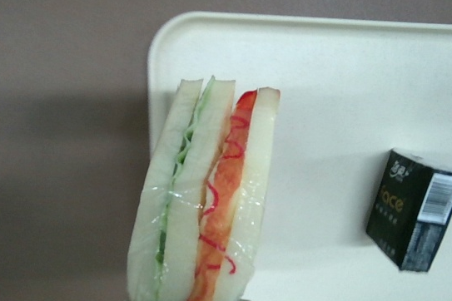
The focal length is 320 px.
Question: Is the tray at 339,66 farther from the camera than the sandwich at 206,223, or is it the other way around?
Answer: tray

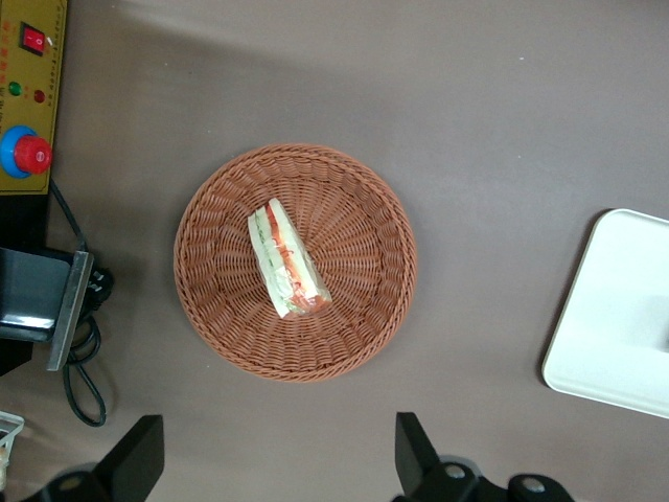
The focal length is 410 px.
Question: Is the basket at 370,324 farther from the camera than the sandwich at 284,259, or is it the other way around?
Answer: basket

